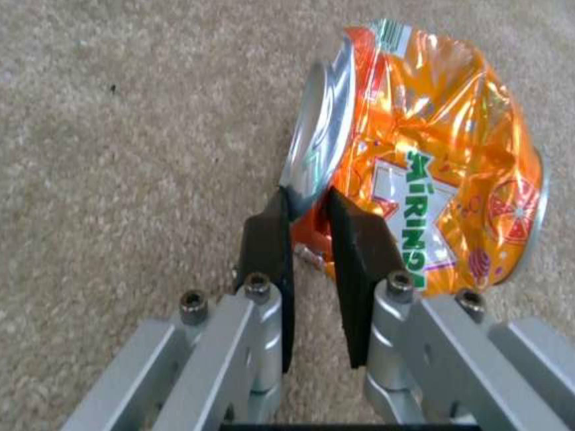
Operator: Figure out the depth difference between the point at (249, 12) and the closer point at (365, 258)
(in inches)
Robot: 5.2
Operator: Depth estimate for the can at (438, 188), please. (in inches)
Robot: 5.3
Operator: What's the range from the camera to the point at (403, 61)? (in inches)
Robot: 5.5
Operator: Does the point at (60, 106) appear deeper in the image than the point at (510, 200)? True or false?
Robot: True
